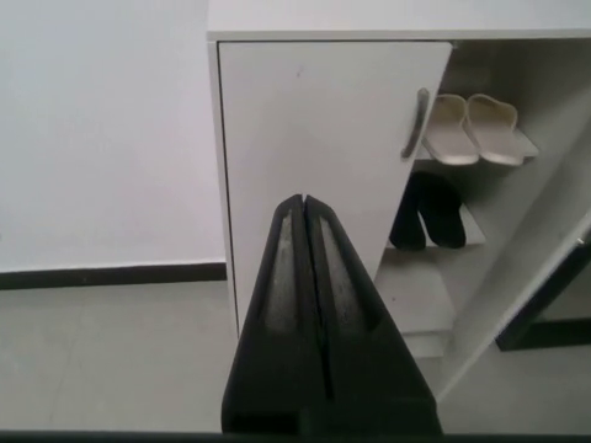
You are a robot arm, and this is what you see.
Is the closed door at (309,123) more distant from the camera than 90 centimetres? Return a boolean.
False

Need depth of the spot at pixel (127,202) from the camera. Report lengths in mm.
884

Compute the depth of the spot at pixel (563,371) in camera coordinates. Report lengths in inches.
41.1

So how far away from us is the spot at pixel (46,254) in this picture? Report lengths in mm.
964

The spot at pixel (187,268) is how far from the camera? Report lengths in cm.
105.7

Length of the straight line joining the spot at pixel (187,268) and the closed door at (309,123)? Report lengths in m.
0.698

